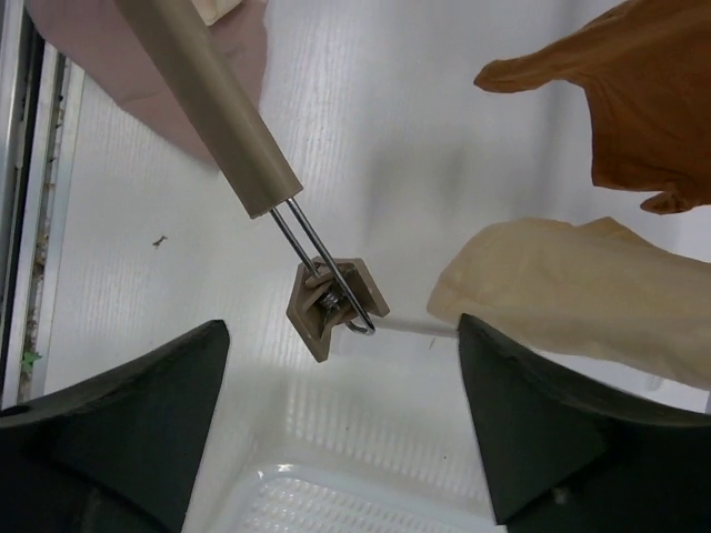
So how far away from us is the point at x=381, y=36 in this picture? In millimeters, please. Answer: Roughly 382 mm
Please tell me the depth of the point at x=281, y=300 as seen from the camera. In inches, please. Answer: Roughly 15.2 in
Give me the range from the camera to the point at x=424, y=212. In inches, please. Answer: Roughly 16.1 in
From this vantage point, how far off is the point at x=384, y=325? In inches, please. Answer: Roughly 15.9 in
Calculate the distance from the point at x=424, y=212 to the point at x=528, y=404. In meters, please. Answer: Roughly 0.330 m
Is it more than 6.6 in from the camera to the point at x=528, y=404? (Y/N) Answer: N
